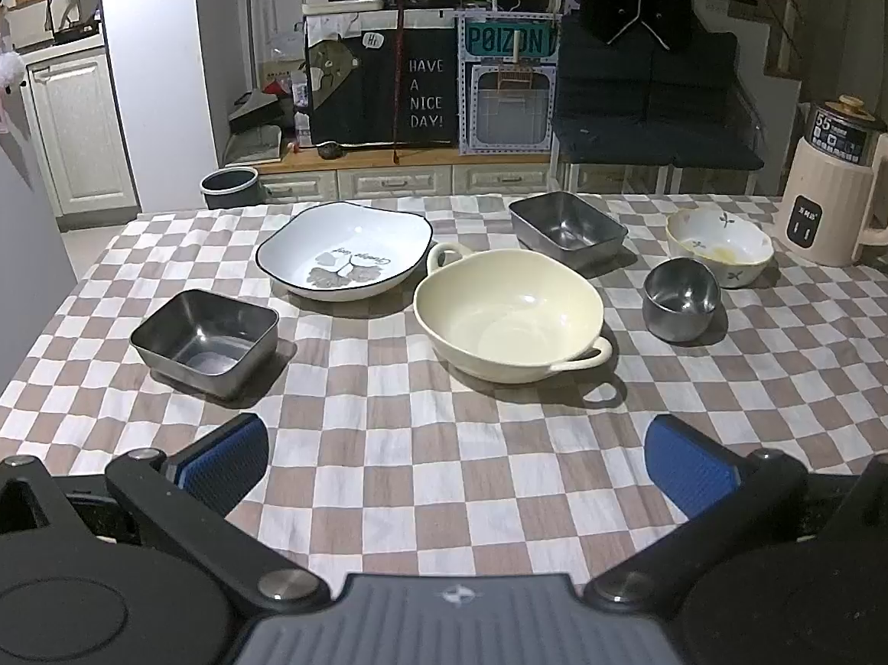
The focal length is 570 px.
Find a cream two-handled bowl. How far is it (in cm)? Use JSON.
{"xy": [506, 316], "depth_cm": 58.7}
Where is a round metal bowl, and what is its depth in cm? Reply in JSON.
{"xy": [689, 292], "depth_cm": 59.4}
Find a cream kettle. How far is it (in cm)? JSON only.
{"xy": [821, 219], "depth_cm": 65.8}
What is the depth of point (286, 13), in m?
2.309
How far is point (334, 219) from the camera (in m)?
0.713
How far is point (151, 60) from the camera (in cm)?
191.4
